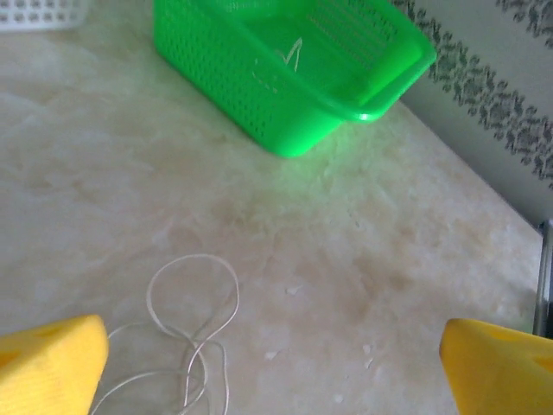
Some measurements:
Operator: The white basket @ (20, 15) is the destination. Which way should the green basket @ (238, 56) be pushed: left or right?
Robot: Left
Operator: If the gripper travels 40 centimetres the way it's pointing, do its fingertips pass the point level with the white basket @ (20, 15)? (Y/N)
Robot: Y
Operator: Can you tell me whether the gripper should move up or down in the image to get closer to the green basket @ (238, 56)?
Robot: Up
